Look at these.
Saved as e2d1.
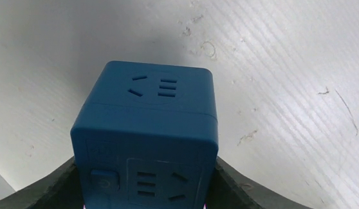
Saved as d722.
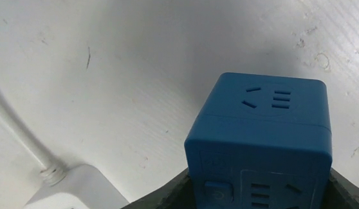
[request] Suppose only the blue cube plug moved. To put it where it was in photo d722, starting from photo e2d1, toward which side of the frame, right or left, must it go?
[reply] Right.
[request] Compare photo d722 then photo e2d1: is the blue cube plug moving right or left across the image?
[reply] Left.
